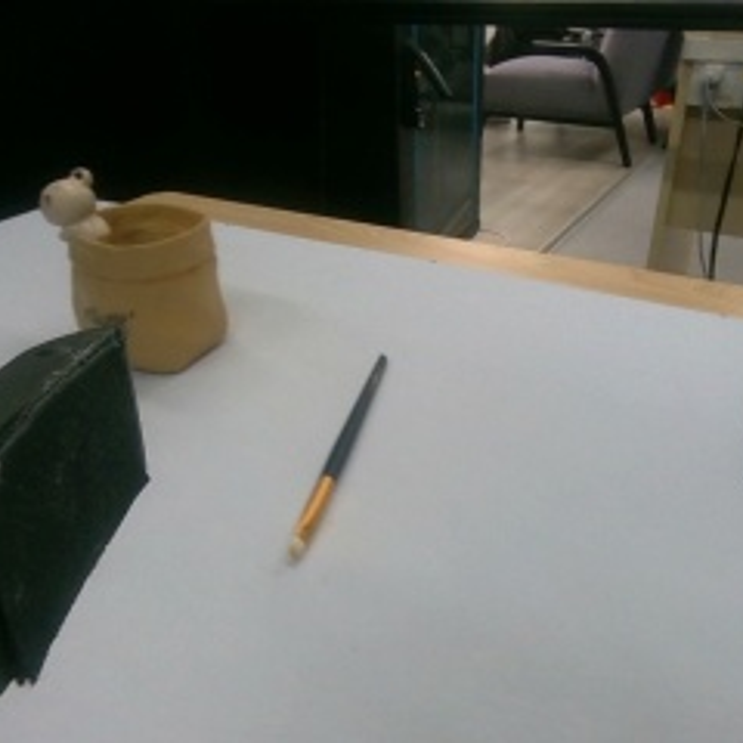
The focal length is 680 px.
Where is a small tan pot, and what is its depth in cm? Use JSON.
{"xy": [147, 286], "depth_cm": 34.8}
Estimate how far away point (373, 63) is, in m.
1.486
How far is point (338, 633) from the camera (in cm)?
23.0
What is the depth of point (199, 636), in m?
0.230
